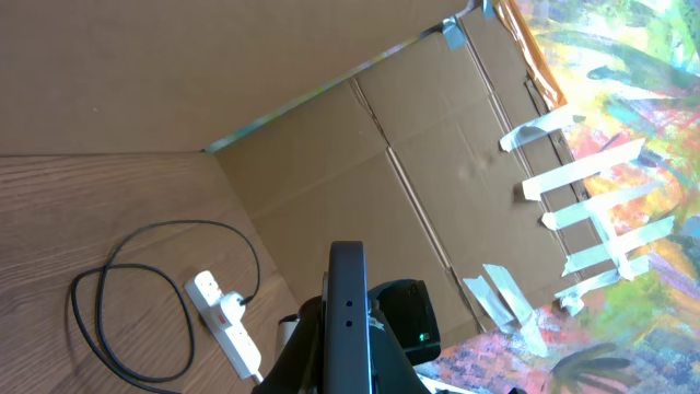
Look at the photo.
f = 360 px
Compared with the phone at (347, 312), the white socket strip at (224, 324) is farther from the lens by 55.3 centimetres.
Compared with the point at (98, 170), the cardboard wall at (361, 154) is farther from the lens by 41.7 centimetres.
Compared with the point at (219, 49), the point at (260, 287) is farther from the lens by 41.8 centimetres.
